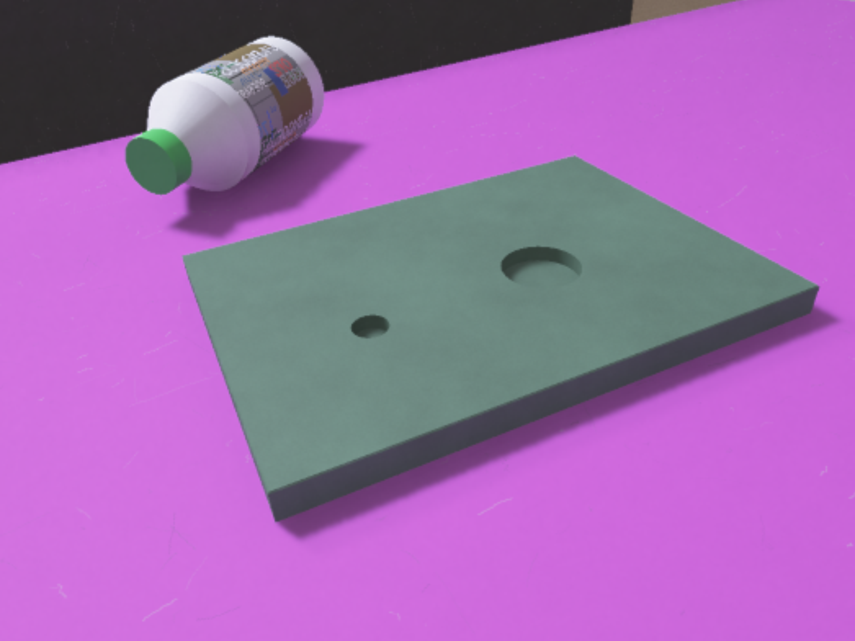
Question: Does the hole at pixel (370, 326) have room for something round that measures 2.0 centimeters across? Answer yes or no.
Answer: No.

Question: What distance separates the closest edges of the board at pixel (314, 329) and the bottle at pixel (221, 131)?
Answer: 5.4 centimeters.

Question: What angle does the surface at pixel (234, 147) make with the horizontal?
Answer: 88 degrees.

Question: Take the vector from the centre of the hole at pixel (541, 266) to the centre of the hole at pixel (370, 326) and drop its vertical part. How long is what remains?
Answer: 7.5 centimeters.

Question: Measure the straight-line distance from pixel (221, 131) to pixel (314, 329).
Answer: 15.0 centimeters.

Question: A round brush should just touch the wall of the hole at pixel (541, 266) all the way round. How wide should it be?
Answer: 3.2 centimeters.

